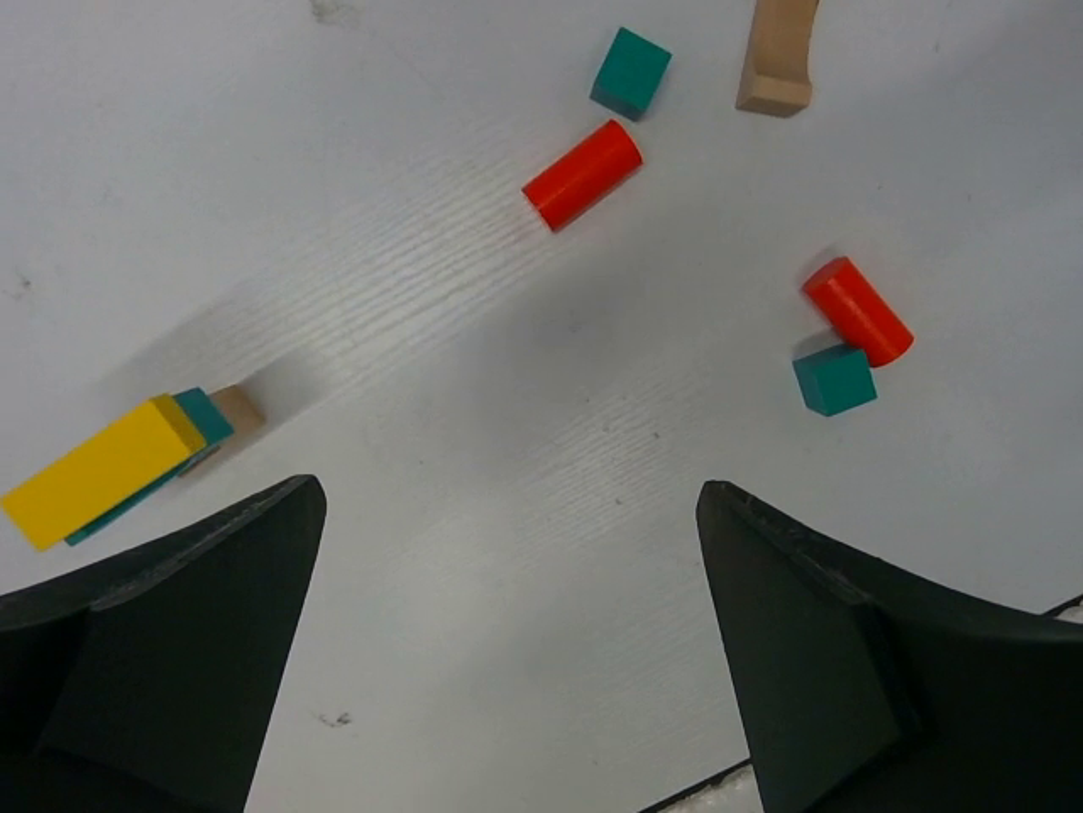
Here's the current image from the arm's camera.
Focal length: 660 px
Prompt: Would pulling the red cylinder near (593, 170) toward the yellow block near (156, 436) mean dragging it to the right in the image?
Response: no

Prompt: Suppose you tipped the photo onto its side so its top edge faced right. Which of the yellow block near (156, 436) or the red cylinder near (593, 170) would sit nearer the left edge?
Response: the yellow block

Prompt: Held up as a printed transparency and seen from its printed side, which side of the teal cube near (630, 77) would the yellow block near (156, 436) be on, right or left?
Response: left

